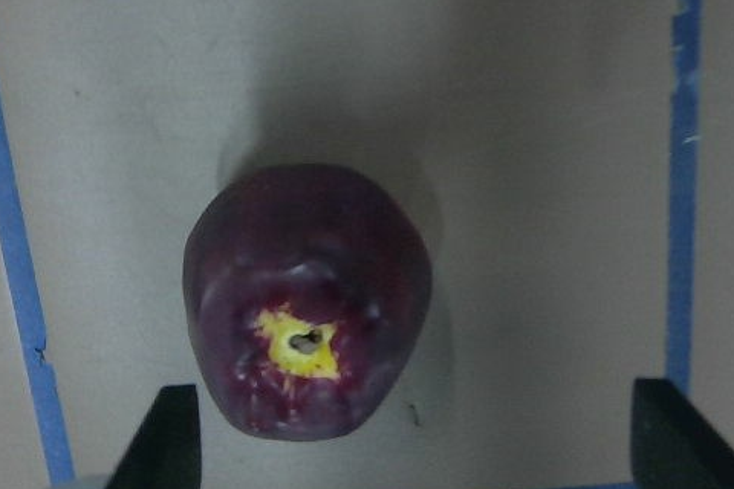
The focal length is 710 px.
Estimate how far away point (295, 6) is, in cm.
23.5
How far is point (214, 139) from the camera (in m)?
0.245
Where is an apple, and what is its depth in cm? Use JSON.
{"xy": [306, 274], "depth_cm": 18.2}
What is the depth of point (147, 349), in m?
0.265
